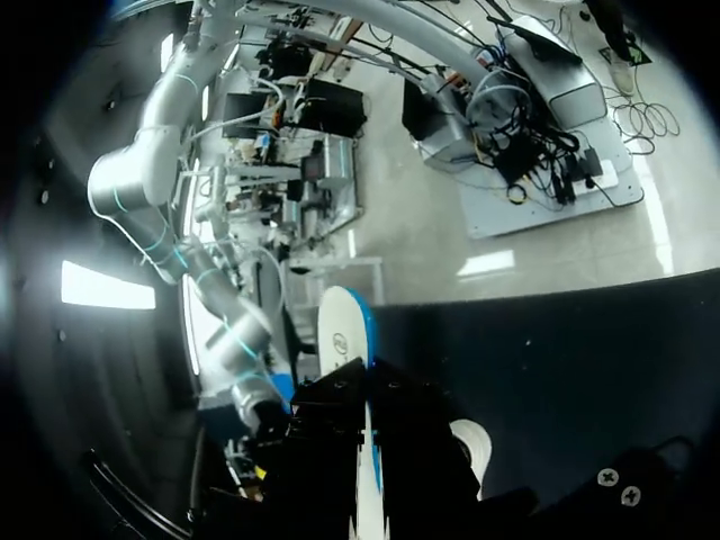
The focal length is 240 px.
which one closer to camera, the spot at (361, 97) or the spot at (527, 284)? Answer in a sentence. -> Weighing the spot at (361, 97) against the spot at (527, 284) for camera distance, the nearer is the spot at (527, 284).
How far from the camera would you say the spot at (338, 134) is? Round it. Answer in a sentence. -> From the lens, the spot at (338, 134) is about 1.9m away.
What is the distance between the camera and the spot at (217, 110)? Round it. Answer in a sentence. -> The spot at (217, 110) sits 3.9m from the camera.
Camera distance of the spot at (428, 141)? Round it. Answer in a sentence. -> The picture puts the spot at (428, 141) at a depth of 0.8m.
distance from camera to the spot at (343, 190)? Round it. Answer in a sentence. -> Seen from the camera, the spot at (343, 190) lies at a depth of 2.0m.
